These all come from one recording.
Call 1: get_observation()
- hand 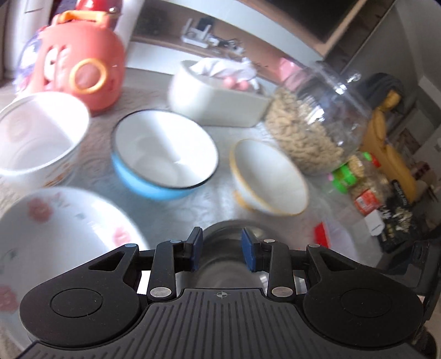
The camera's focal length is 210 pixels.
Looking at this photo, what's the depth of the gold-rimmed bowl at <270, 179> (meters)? The depth is 0.384 meters.
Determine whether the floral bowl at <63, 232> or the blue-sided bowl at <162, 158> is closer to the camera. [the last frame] The floral bowl is closer to the camera.
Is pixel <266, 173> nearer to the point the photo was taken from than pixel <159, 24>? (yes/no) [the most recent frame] Yes
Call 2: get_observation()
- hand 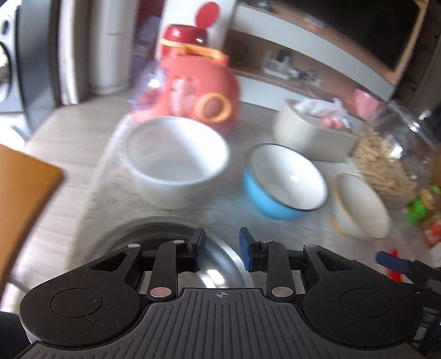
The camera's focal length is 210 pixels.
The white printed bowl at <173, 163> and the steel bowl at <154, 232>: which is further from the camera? It's the white printed bowl.
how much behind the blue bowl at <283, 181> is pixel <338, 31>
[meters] It's 0.792 meters farther away.
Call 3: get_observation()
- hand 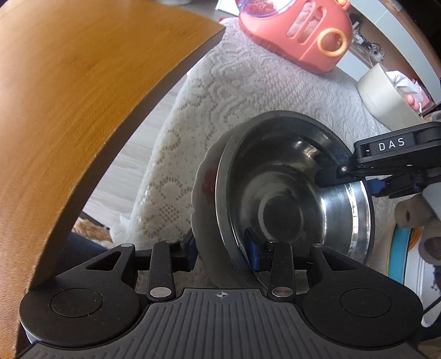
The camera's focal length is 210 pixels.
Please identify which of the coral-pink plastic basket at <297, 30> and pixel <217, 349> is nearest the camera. The nearer one is pixel <217, 349>.
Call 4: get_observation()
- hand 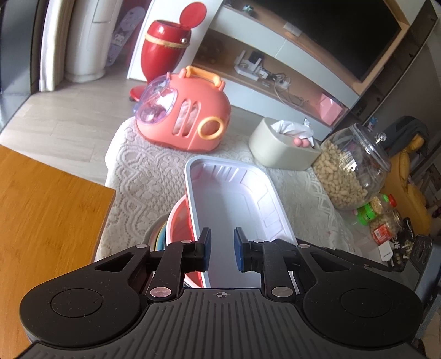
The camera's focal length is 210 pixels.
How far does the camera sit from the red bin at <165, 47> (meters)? The camera is 0.897 meters from the red bin at <165, 47>.
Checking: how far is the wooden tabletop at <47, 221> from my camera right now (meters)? It's 0.156 meters away.
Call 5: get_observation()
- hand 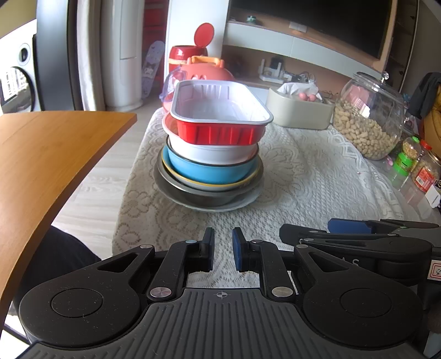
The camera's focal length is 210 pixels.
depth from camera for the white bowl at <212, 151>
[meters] Approximately 0.245 meters.
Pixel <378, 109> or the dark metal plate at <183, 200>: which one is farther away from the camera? Pixel <378, 109> is the farther one.
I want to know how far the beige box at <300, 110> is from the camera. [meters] The camera is 0.573 meters from the beige box at <300, 110>.
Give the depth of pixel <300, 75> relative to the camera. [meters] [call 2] I'd estimate 1.641 meters.
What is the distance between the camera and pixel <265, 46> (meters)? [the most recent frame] 1.391 meters, roughly.
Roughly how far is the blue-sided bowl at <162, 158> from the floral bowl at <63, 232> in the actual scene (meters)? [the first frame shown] That's roughly 0.193 meters.
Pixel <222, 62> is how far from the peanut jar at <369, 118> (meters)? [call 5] Looks like 0.486 meters.
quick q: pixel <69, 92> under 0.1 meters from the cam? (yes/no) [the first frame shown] No
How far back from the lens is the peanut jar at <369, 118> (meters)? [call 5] Around 0.508 meters.
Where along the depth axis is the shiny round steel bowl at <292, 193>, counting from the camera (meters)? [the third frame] The depth is 0.194 meters.
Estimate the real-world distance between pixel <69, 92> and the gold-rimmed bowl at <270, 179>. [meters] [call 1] My estimate is 0.383 meters.
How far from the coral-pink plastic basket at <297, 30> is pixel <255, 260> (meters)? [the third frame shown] My estimate is 0.346 meters.
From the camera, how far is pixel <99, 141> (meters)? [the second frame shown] Approximately 0.899 meters.
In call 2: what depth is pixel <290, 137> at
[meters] Approximately 0.436 meters.
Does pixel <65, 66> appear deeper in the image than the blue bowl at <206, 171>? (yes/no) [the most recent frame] Yes
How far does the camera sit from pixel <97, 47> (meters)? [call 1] 0.215 meters or so.
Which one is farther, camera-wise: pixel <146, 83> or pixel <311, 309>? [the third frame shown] It's pixel <146, 83>.
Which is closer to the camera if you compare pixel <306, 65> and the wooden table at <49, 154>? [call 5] the wooden table at <49, 154>
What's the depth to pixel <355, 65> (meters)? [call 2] Its depth is about 1.273 meters.
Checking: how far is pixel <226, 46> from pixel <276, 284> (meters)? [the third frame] Looks like 0.331 meters.
